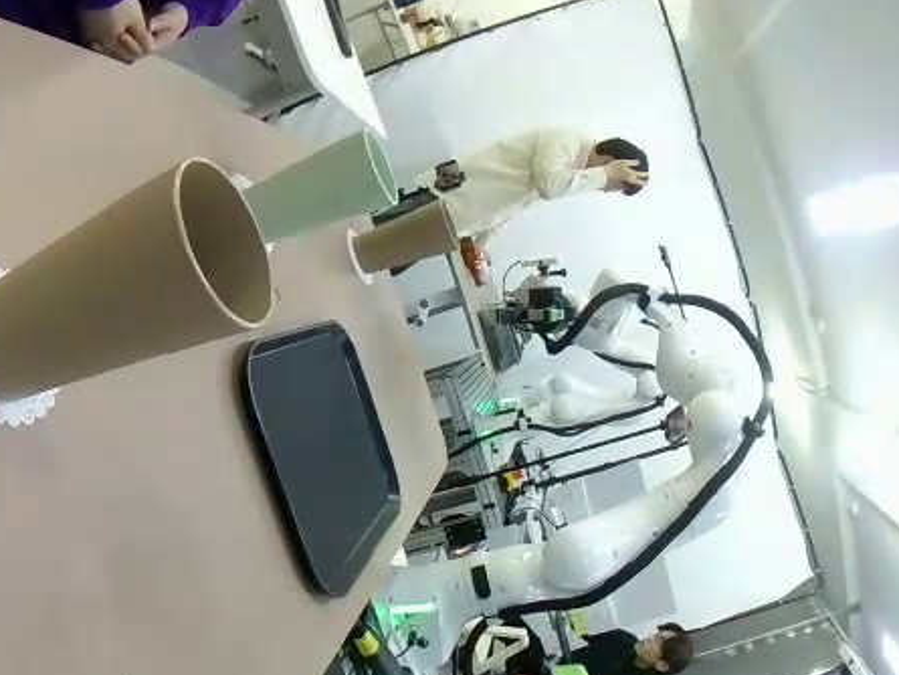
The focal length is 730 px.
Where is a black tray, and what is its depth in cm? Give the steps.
Pixel: (310, 409)
Endpoints: (284, 334), (364, 567)
Size in pixels = √((364 - 284)² + (567 - 334)²) = 246 px
True size ≈ 26.3 cm
Distance from the camera = focal length × true size / size in pixels = 730 × 26.3 / 246 = 78.0 cm
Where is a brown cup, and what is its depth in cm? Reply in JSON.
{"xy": [166, 273], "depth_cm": 29.9}
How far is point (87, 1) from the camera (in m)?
0.663
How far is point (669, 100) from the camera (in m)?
3.184
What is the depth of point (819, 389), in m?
3.711
